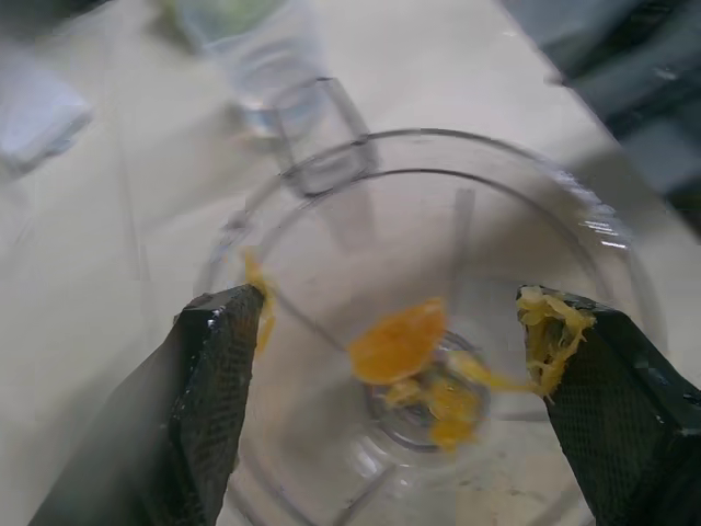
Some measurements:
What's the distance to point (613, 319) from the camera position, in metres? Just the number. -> 0.077
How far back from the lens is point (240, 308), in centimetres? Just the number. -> 8.6
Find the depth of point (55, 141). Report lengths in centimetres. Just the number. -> 42.2
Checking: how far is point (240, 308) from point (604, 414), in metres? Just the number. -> 0.069
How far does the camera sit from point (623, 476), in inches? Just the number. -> 2.6
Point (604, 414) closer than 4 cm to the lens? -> no
